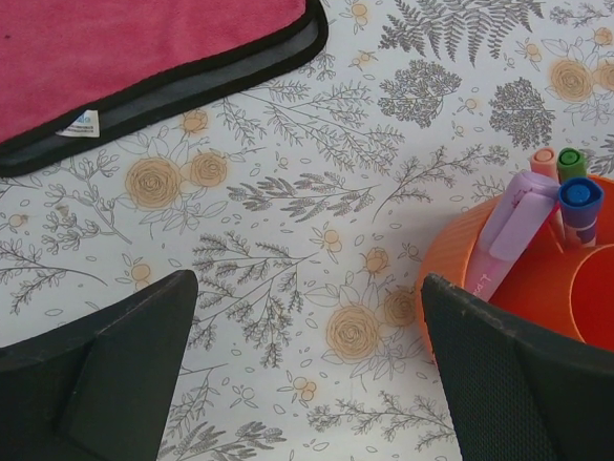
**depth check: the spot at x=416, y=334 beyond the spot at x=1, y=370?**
yes

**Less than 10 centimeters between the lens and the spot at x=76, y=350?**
yes

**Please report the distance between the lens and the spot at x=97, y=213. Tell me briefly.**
Close to 29.3 centimeters.

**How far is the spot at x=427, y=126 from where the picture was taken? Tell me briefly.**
Looks like 33.1 centimeters.

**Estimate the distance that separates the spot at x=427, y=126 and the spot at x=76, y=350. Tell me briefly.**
Close to 31.0 centimeters.

